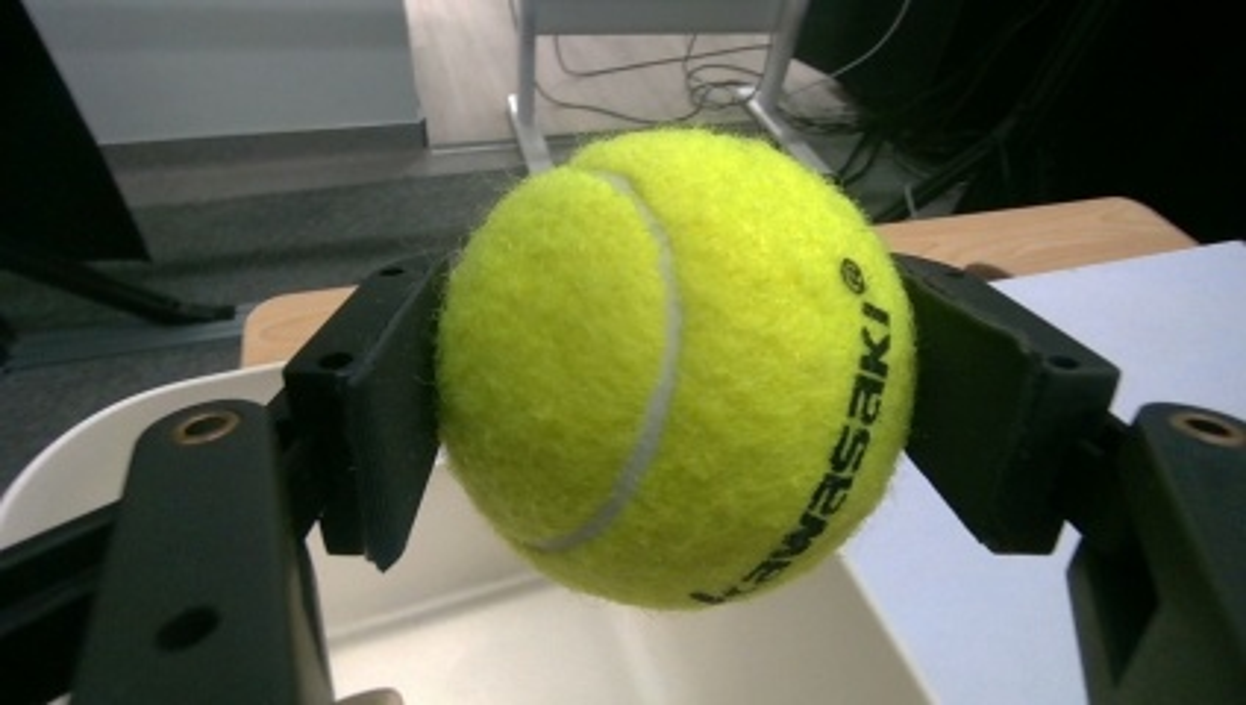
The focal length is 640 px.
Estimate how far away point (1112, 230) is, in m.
0.59
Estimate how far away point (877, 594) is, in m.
0.30
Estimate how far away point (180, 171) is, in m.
1.48
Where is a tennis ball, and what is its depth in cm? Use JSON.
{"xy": [677, 324], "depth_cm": 5.9}
